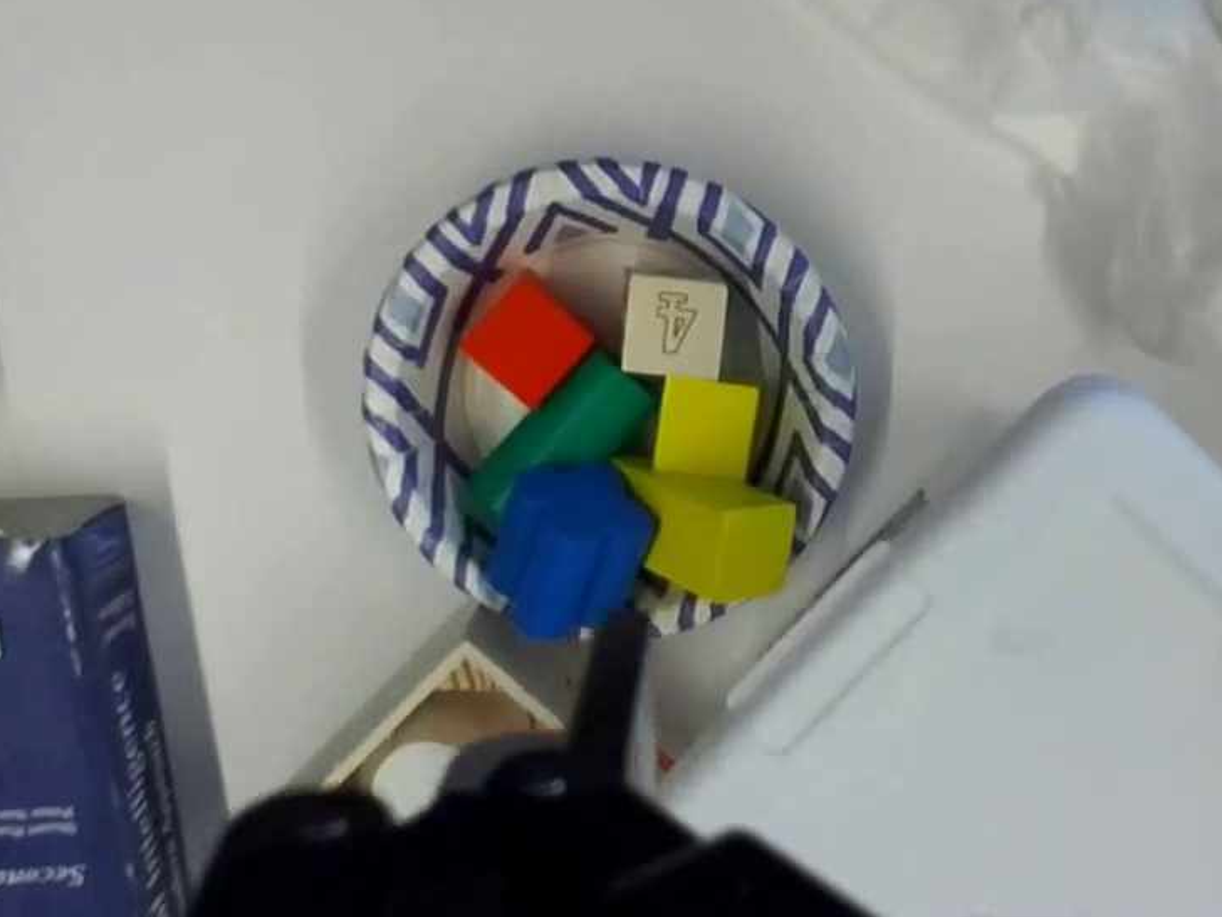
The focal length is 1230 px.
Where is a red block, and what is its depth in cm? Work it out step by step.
Position in the image: (527, 336)
Edge pixels: (486, 308), (566, 377)
Size in pixels = sqrt((566 - 486)^2 + (377 - 308)^2) = 106 px
True size ≈ 3.4 cm
Depth = focal length * true size / size in pixels = 1230 * 3.4 / 106 = 39.5 cm
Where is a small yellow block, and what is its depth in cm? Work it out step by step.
Position in the image: (707, 429)
Edge pixels: (699, 476), (712, 379)
Size in pixels = sqrt((712 - 699)^2 + (476 - 379)^2) = 98 px
True size ≈ 3.2 cm
Depth = focal length * true size / size in pixels = 1230 * 3.2 / 98 = 40.2 cm
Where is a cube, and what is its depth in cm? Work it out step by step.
Position in the image: (675, 323)
Edge pixels: (624, 322), (725, 332)
Size in pixels = sqrt((725 - 624)^2 + (332 - 322)^2) = 101 px
True size ≈ 3.3 cm
Depth = focal length * true size / size in pixels = 1230 * 3.3 / 101 = 40.2 cm
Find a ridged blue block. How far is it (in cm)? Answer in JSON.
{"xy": [573, 548], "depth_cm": 38.4}
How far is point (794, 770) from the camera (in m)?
0.34
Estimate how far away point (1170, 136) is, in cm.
38.8
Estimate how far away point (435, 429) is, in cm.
40.5
